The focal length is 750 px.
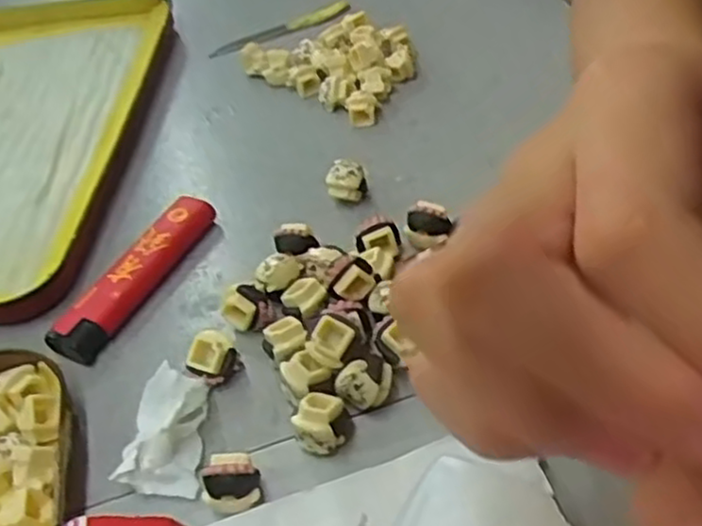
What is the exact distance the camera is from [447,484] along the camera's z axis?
0.605 ft

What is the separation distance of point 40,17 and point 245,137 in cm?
17.3

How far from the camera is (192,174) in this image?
33.6 centimetres

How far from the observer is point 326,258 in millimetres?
262

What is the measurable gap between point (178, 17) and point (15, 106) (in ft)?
0.34

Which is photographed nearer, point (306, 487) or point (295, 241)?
point (306, 487)

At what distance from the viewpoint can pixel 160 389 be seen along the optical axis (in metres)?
0.24

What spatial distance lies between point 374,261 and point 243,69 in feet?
0.55

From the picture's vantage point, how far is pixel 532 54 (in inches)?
13.55

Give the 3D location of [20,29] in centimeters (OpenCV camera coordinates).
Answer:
(-19.3, -13.6, 43.8)

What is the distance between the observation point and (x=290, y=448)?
8.96 inches

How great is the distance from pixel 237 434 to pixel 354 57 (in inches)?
7.44

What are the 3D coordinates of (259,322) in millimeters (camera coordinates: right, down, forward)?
(-31, 20, 255)

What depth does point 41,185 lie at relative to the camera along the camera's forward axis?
0.34m

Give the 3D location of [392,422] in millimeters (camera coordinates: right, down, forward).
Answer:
(13, 49, 229)

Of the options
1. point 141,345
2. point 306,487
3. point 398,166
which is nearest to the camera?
point 306,487

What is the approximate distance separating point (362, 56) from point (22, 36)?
0.22m

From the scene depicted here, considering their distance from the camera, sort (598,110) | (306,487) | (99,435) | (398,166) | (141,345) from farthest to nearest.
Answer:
(398,166), (141,345), (99,435), (306,487), (598,110)

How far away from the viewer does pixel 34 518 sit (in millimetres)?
209

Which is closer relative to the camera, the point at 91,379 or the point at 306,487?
the point at 306,487

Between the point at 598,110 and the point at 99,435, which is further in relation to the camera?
the point at 99,435

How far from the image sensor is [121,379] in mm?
255

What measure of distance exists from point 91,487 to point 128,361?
0.05 meters
